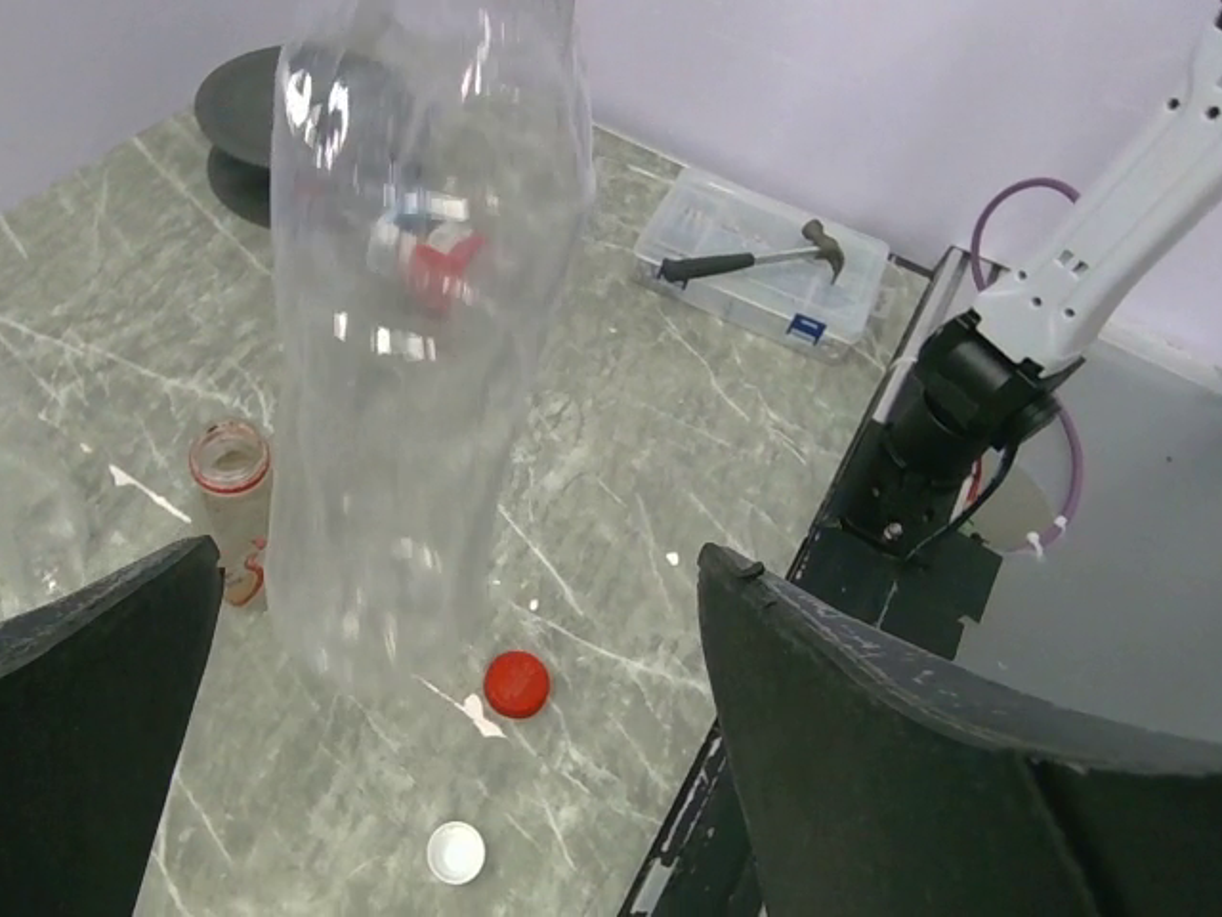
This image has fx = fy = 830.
### Were the photo printed and hung upside down on a wall, which of the red cap @ x=518, y=677 or the white cap @ x=455, y=851 would be seen nearer the floor?
the red cap

### If objects were handed over in order from the top of the image to the bottom, which of the red cap @ x=518, y=677 or the white cap @ x=455, y=851 would be handed over last?
the white cap

